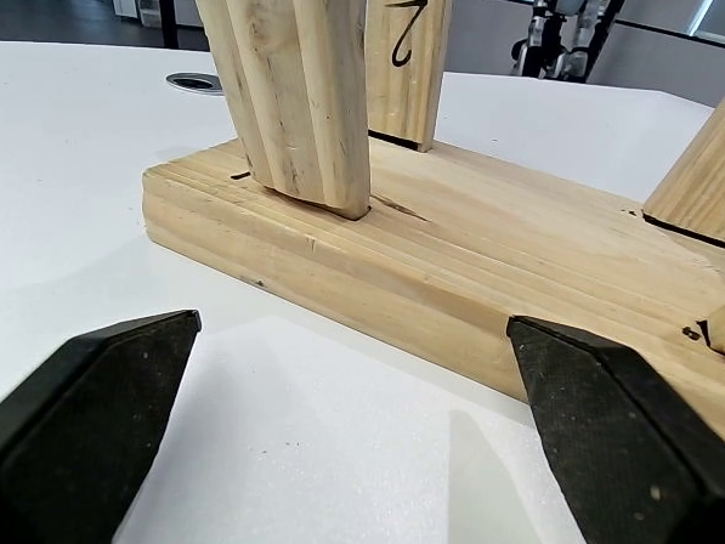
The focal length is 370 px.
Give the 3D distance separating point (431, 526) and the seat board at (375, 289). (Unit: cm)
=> 6.9
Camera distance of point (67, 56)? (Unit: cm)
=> 33.3
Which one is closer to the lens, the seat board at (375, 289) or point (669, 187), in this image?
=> seat board at (375, 289)
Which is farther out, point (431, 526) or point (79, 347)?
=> point (431, 526)
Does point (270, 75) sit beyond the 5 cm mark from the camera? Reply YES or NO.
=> YES.
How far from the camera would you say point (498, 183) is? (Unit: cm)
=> 20.7
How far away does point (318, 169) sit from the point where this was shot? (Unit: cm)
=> 13.1
